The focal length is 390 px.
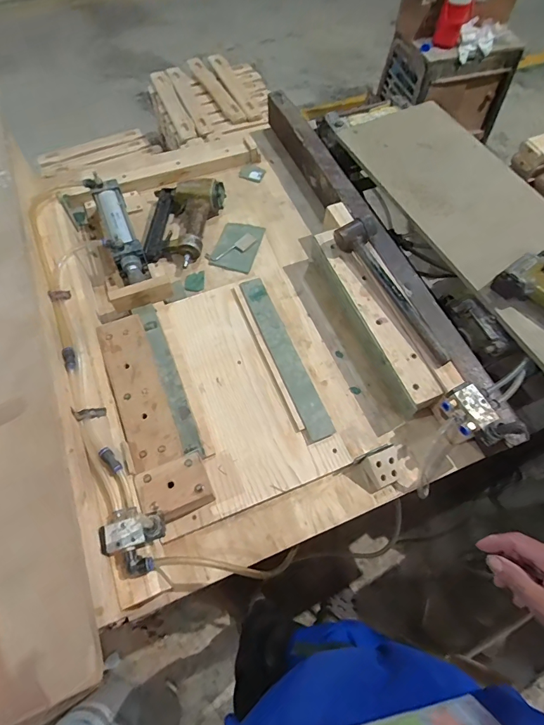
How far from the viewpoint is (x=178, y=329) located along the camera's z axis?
77.1 cm

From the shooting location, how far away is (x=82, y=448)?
1.918ft

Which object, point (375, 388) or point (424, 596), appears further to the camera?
point (424, 596)

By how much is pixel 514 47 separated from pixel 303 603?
7.336 ft

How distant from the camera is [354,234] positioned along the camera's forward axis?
758mm

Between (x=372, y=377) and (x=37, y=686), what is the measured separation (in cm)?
63.4

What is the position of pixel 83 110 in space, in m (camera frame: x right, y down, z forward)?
(-0.997, -1.333, 2.080)

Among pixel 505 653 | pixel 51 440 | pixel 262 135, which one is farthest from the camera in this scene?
pixel 505 653

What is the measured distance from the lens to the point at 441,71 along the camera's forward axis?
5.456ft

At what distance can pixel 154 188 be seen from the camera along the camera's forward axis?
37.72 inches

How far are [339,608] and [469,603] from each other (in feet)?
1.29

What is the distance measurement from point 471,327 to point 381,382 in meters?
0.19

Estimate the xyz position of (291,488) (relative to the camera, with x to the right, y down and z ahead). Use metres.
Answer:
(0.033, 0.208, 0.648)

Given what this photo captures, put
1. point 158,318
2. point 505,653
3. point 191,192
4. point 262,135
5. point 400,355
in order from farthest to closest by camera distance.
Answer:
point 505,653
point 262,135
point 191,192
point 158,318
point 400,355

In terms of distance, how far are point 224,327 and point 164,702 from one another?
115.5 centimetres

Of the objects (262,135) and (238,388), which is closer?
(238,388)

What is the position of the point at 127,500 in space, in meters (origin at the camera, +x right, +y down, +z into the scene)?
(-0.206, 0.198, 0.561)

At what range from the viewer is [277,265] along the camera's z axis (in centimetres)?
87.0

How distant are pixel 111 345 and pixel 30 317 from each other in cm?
13.0

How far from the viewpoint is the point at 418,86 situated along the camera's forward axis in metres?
1.71

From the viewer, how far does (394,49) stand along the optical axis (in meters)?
1.79

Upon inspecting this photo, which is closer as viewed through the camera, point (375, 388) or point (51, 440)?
point (51, 440)

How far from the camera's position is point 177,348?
75.0cm
